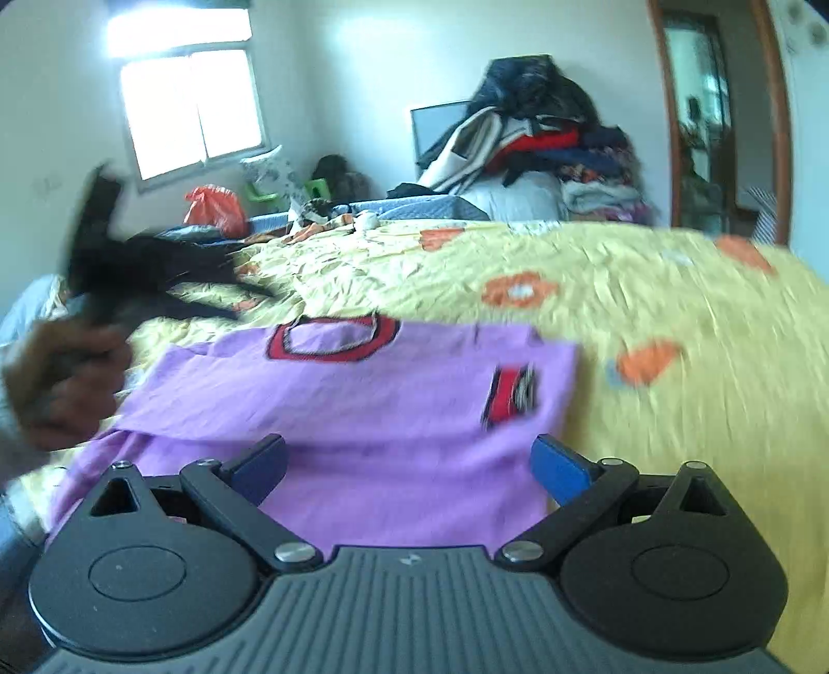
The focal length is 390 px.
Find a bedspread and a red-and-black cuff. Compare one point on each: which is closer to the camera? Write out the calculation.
Bedspread: pixel (674, 312), depth ≈ 35.3 cm
Red-and-black cuff: pixel (511, 397), depth ≈ 28.3 cm
Comparison: 28.3 < 35.3
Closer to the camera: red-and-black cuff
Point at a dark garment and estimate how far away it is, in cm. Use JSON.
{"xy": [527, 88], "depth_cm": 160.7}
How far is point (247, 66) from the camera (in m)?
2.171
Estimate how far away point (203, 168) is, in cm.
212.3
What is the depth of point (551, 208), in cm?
182.0
